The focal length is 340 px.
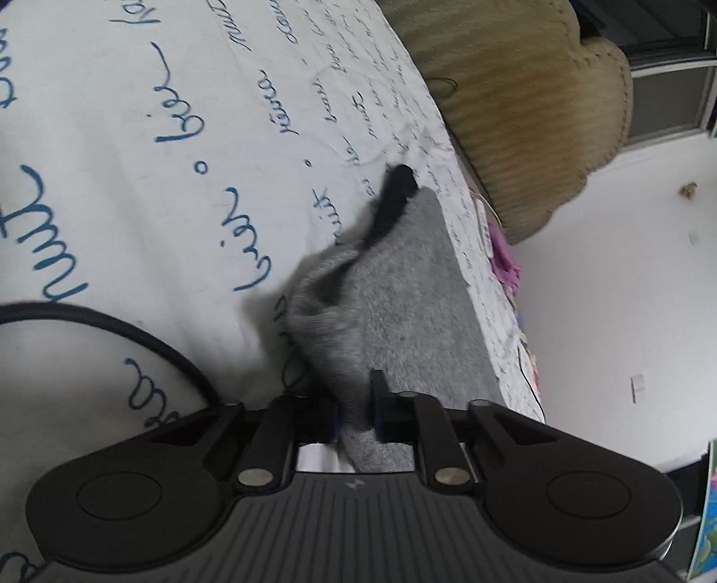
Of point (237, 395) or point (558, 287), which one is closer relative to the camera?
point (237, 395)

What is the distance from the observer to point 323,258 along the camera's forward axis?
0.150 meters

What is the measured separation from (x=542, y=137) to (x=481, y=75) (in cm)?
43.4

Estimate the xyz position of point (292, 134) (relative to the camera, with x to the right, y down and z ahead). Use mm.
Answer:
(-31, -83, 152)

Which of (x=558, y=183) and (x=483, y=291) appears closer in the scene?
(x=483, y=291)

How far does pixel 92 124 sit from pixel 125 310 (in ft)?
0.186

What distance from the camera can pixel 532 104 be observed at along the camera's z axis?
2.863ft

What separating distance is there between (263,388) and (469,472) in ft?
0.234

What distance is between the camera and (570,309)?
1.788 metres

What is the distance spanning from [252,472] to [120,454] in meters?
0.033

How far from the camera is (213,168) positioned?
0.347 ft

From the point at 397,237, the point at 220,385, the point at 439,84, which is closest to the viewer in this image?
the point at 220,385

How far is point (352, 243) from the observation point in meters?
0.175

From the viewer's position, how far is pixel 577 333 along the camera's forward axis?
5.717 feet

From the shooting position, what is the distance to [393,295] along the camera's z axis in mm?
189

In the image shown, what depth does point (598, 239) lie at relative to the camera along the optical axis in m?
1.713

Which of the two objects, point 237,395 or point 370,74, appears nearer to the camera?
point 237,395

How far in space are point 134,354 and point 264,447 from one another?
4.0 cm

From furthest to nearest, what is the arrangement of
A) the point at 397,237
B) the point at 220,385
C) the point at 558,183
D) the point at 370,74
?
the point at 558,183, the point at 370,74, the point at 397,237, the point at 220,385

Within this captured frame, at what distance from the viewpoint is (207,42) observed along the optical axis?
0.354ft

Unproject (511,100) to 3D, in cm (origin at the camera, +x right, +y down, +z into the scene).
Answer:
(51.0, -65.1, 86.2)

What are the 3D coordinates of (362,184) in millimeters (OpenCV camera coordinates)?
(6, -76, 210)

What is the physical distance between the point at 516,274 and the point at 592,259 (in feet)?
4.138
